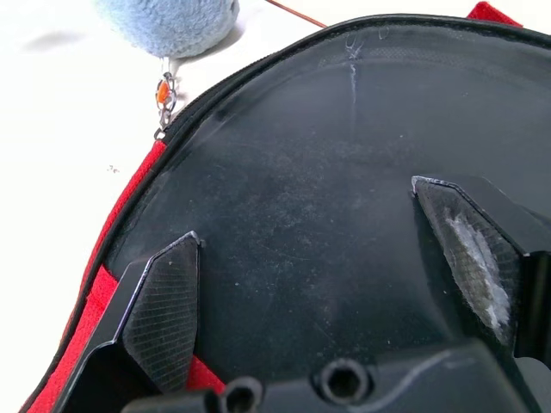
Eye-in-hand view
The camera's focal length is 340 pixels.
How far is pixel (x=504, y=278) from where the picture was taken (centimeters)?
6.3 cm
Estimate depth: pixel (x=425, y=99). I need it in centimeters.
11.9 cm
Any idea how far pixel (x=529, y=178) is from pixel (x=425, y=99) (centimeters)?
4.2 cm
